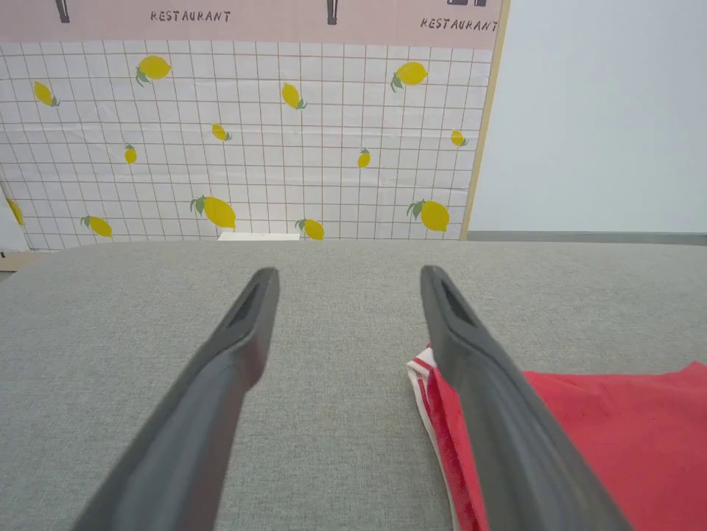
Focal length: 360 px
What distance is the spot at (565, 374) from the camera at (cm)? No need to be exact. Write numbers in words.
twenty-eight centimetres
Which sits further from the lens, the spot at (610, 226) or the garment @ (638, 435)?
the spot at (610, 226)
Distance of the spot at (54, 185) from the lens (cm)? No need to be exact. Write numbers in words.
eighty-nine centimetres
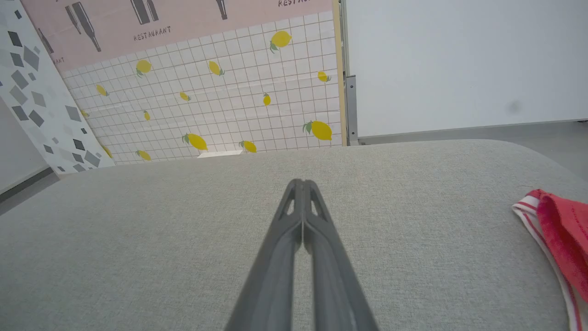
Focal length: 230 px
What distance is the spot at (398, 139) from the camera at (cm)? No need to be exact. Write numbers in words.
one hundred ten centimetres
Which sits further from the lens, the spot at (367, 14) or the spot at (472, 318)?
the spot at (367, 14)
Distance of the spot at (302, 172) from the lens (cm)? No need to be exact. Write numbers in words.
thirty-seven centimetres
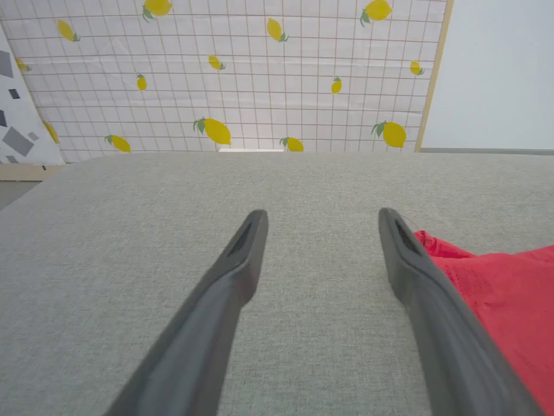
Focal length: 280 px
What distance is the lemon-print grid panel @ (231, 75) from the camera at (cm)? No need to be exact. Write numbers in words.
eighty-four centimetres
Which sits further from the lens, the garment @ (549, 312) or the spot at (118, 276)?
the spot at (118, 276)
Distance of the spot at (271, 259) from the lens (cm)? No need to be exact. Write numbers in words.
twenty-five centimetres
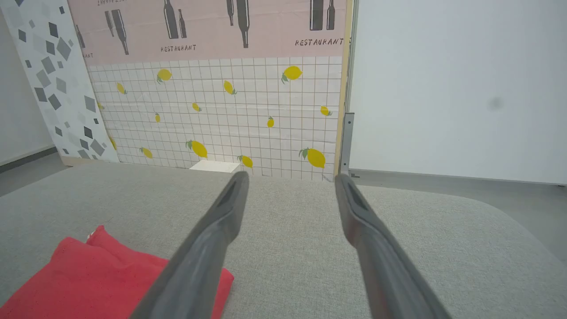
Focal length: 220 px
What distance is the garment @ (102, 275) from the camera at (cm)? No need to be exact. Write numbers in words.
twenty-three centimetres
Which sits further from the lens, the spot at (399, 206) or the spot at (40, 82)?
the spot at (40, 82)
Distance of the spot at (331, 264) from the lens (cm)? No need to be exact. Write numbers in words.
twenty-seven centimetres
